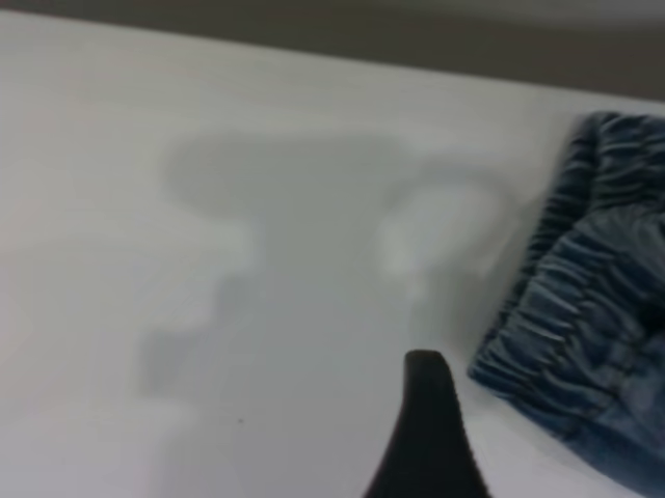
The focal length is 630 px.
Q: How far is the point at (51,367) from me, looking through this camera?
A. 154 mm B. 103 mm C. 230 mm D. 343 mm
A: C. 230 mm
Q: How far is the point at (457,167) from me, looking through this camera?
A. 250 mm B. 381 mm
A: A. 250 mm
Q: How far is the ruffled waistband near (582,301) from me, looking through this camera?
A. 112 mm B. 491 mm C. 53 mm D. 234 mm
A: D. 234 mm
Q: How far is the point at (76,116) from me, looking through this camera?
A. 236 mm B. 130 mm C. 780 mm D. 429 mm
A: A. 236 mm
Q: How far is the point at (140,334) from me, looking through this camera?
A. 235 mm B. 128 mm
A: A. 235 mm
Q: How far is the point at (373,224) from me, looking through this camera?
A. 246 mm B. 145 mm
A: A. 246 mm
